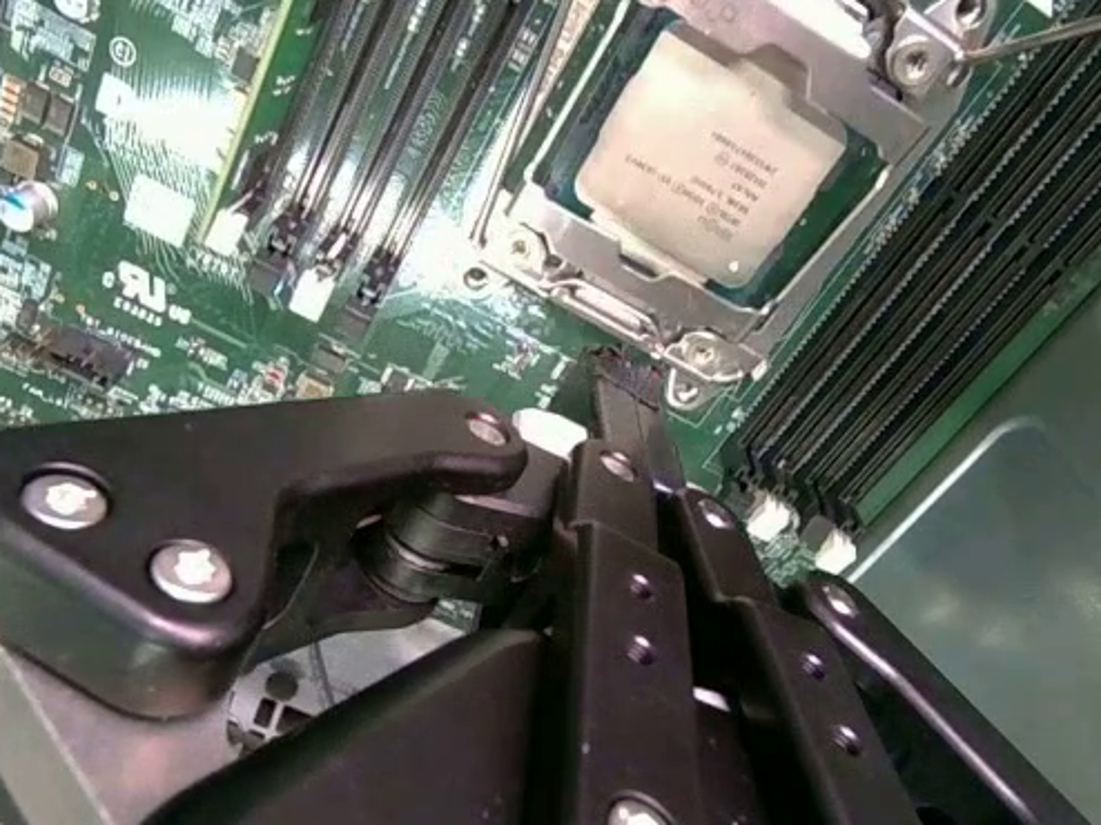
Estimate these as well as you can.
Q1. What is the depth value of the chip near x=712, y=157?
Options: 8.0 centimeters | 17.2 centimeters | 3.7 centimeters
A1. 17.2 centimeters

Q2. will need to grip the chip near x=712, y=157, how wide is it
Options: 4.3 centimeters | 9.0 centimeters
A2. 4.3 centimeters

